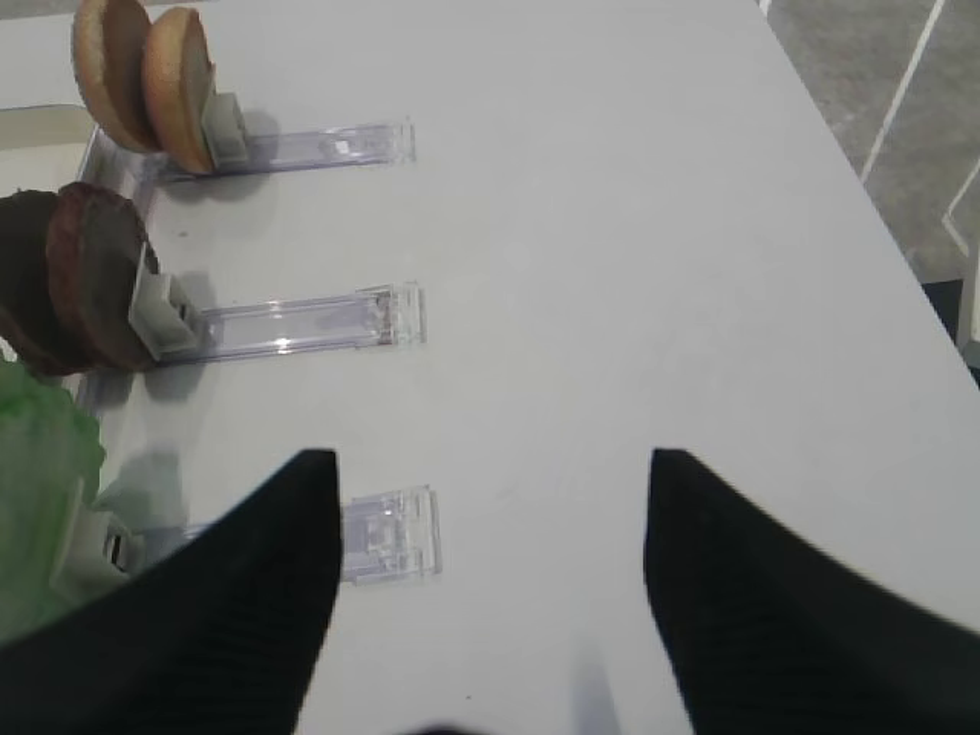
Operator: Give me the fingertip distance to the lettuce at (40,475). (in millimetres)
Robot: The lettuce at (40,475) is 195 mm away.
